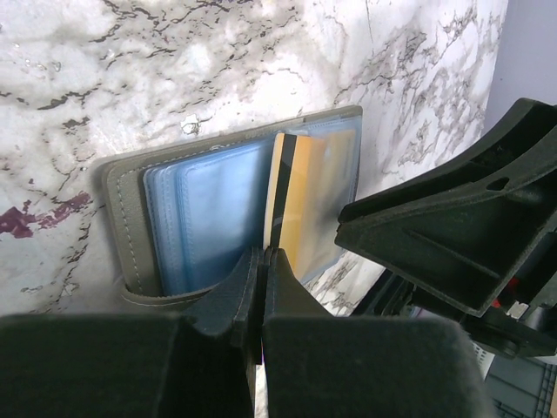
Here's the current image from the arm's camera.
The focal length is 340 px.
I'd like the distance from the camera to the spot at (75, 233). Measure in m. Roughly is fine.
0.10 metres
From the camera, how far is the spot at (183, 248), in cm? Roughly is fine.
12 centimetres
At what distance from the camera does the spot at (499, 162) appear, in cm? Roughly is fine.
18 centimetres
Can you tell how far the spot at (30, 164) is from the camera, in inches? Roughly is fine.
3 inches
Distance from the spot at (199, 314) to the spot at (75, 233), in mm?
54 millimetres
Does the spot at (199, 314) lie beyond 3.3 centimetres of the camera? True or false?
True
